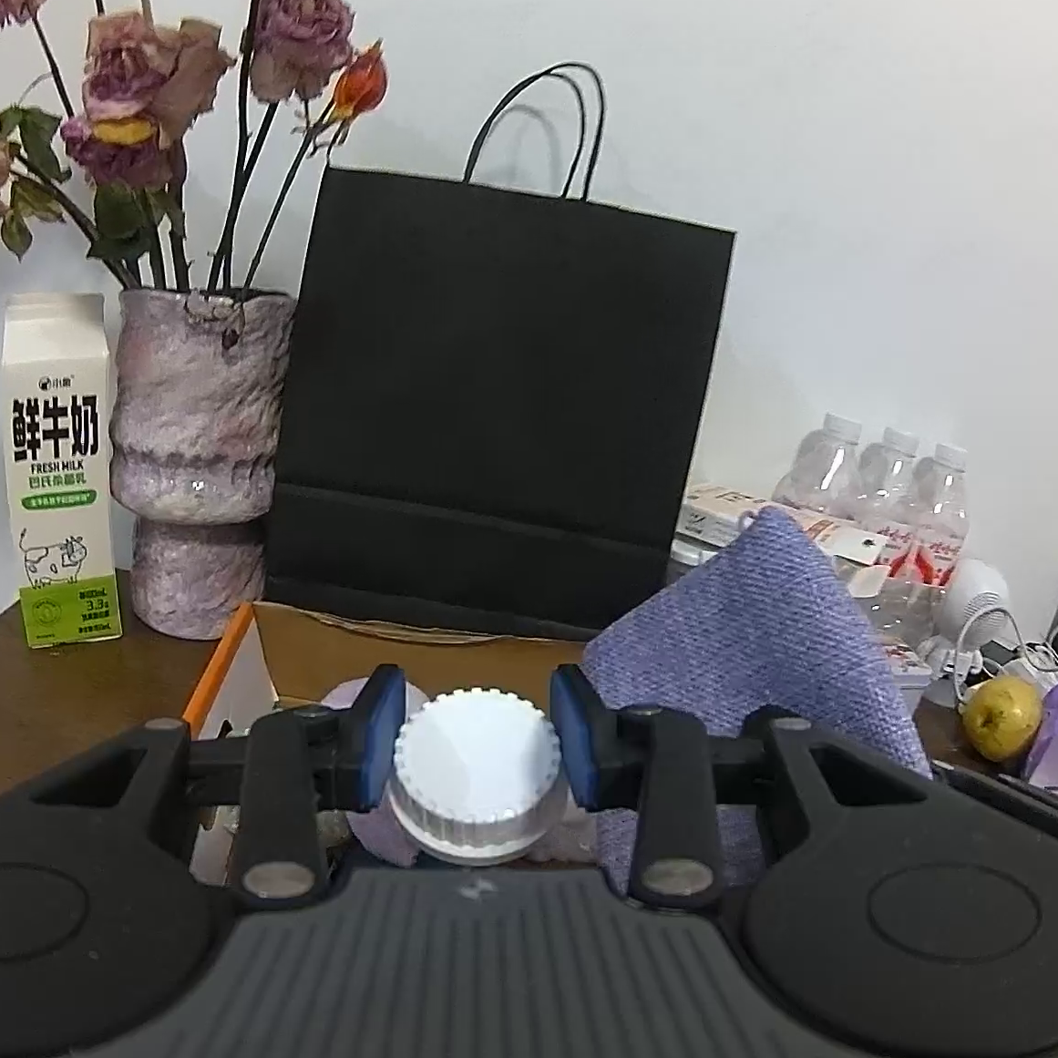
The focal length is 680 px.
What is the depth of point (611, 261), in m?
0.37
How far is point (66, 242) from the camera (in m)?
0.47
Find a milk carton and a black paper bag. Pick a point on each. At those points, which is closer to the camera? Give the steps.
Milk carton: at (55, 348), depth ≈ 35.4 cm
Black paper bag: at (500, 360), depth ≈ 39.3 cm
Comparison: 35.4 < 39.3
Closer to the camera: milk carton
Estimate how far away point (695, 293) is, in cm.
36.8
